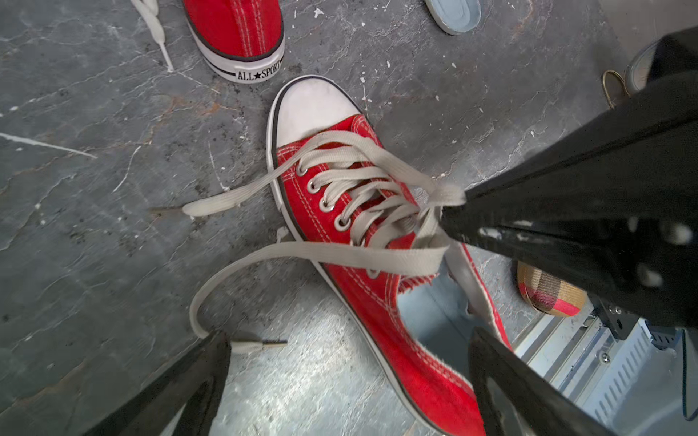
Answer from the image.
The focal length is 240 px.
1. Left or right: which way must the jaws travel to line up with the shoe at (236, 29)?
left
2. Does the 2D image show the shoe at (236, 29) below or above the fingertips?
above
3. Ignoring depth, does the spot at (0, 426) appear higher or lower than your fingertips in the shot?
lower
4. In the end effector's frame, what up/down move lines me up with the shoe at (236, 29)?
up: 11.3 cm
